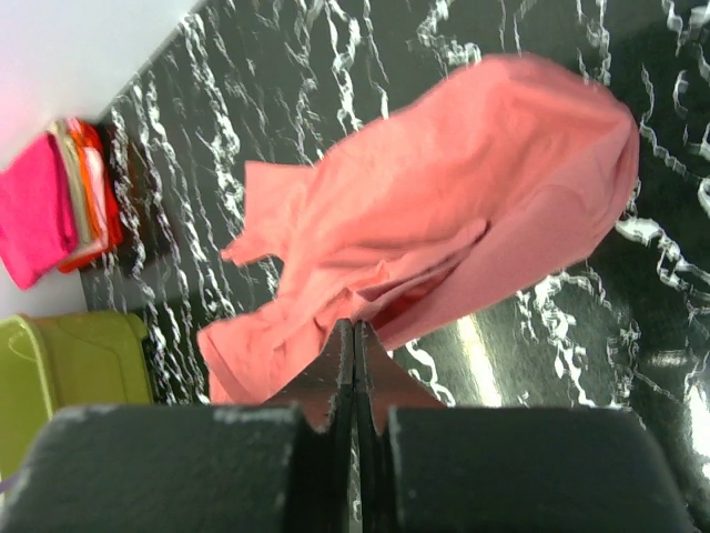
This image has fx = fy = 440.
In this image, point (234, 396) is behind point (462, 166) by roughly 18 centimetres.
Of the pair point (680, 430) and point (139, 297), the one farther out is point (139, 297).
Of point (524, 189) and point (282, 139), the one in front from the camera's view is point (524, 189).
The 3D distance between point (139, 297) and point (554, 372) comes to 66 centimetres.
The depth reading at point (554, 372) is 37 centimetres.
